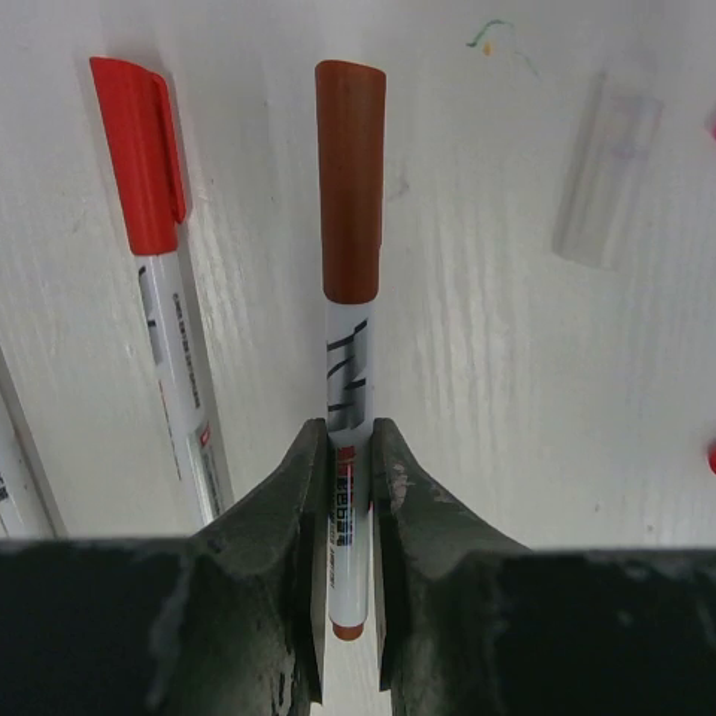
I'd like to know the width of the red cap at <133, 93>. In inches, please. Around 0.6 in.
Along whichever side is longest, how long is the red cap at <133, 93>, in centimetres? Around 4.0 cm.
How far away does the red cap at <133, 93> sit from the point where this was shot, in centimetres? Around 12.2 cm.
